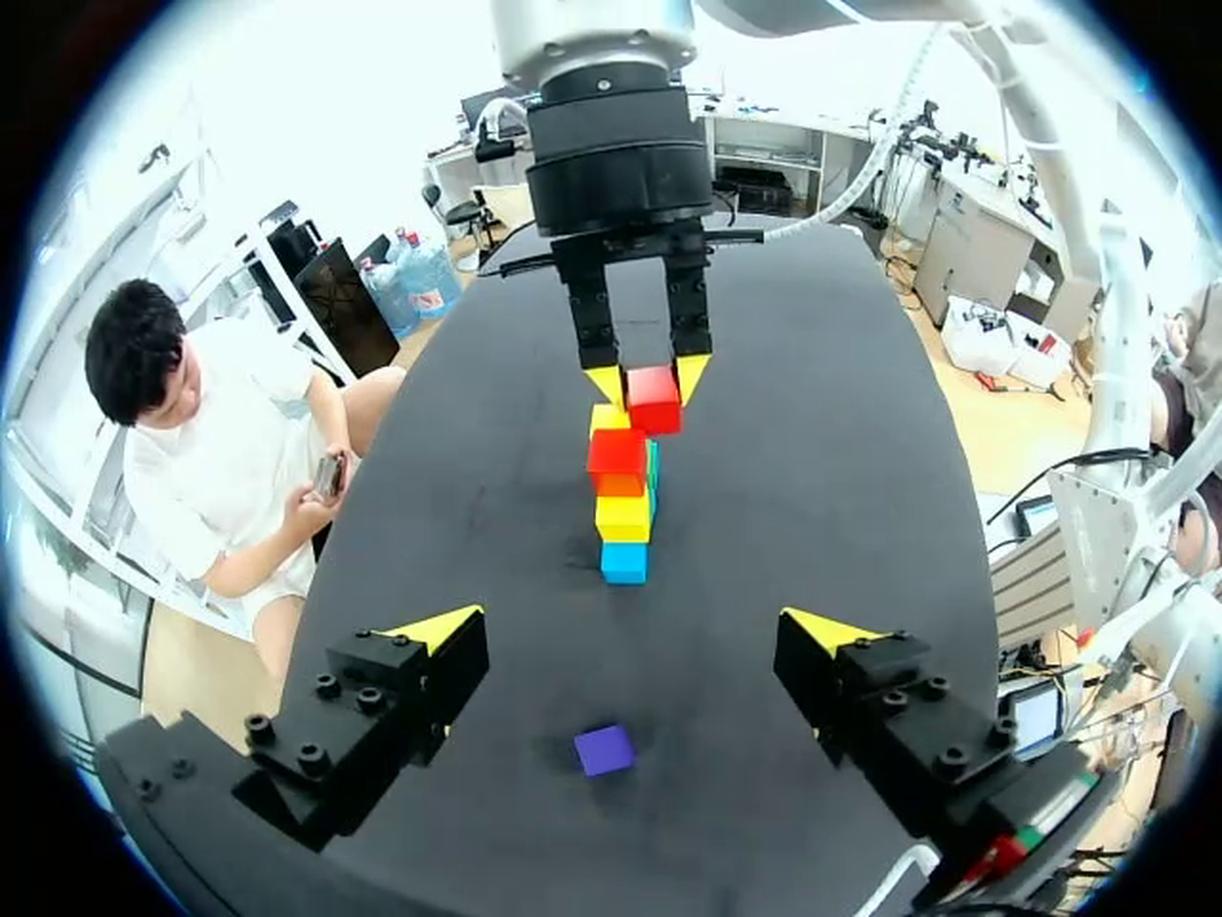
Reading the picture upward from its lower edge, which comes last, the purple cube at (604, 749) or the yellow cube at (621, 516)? the yellow cube
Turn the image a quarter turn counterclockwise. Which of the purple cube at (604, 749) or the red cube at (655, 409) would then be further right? the purple cube
